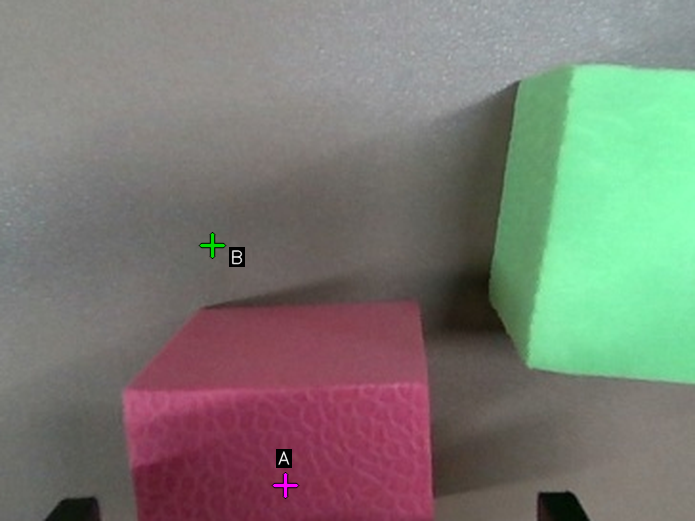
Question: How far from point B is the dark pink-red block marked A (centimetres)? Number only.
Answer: 7.9

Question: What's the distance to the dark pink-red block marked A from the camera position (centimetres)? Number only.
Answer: 14.2

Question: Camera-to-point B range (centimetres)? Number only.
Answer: 20.0

